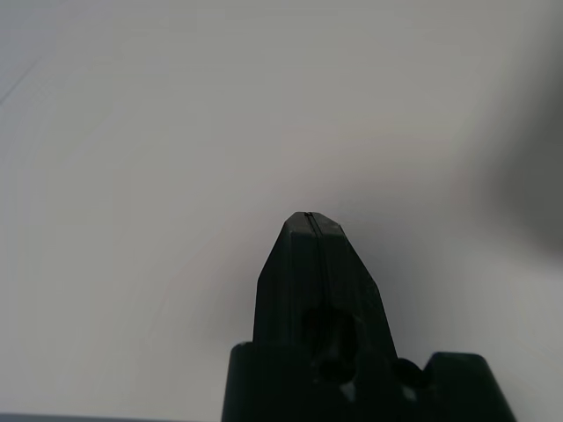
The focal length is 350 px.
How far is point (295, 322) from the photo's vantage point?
2.95 inches

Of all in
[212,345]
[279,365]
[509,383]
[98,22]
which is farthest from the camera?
[98,22]

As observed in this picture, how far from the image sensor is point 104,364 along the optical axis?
0.176 metres

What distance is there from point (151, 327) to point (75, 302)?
0.200 feet

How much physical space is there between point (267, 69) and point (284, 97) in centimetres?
2.5

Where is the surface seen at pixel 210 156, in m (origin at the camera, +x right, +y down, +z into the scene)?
(-0.038, -0.031, 0.189)

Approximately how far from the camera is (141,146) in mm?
217

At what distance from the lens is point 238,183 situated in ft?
0.577

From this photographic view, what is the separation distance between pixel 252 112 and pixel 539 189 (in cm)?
13.3

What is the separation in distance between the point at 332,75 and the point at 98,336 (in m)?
0.182

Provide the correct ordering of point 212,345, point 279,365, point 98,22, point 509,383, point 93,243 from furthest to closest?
point 98,22 > point 93,243 > point 212,345 > point 509,383 > point 279,365

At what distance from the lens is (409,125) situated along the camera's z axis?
14.8 cm

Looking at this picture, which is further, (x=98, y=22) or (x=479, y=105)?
(x=98, y=22)

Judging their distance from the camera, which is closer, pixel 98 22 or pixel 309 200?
pixel 309 200

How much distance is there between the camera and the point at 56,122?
26.9cm

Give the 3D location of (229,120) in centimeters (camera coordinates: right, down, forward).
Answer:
(-2.9, -5.2, 19.3)

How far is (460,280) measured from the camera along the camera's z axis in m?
0.123

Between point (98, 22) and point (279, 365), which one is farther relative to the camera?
point (98, 22)

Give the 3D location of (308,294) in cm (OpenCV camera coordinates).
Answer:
(0.6, 1.9, 7.9)

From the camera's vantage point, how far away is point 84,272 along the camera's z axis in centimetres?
20.2

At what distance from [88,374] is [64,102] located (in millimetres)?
209

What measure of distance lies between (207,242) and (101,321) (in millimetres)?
75

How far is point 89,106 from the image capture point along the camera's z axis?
25.7cm
